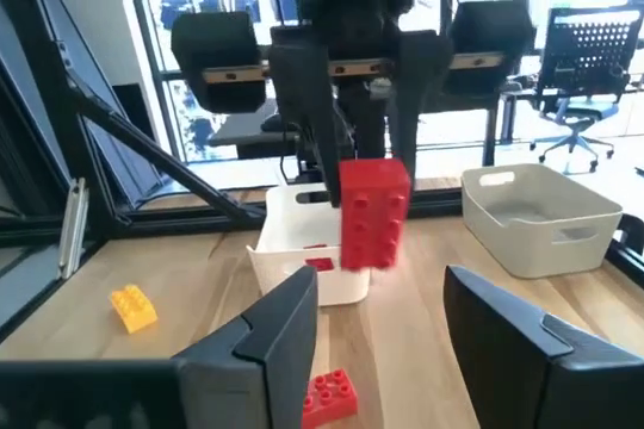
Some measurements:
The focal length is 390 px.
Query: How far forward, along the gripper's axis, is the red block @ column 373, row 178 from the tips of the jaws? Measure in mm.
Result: 76 mm
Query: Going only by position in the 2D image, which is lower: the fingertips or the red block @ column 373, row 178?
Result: the fingertips
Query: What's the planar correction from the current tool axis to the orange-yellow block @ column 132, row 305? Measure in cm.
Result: left 25.5 cm / down 19.3 cm
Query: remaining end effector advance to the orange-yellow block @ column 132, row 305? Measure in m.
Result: 0.276 m
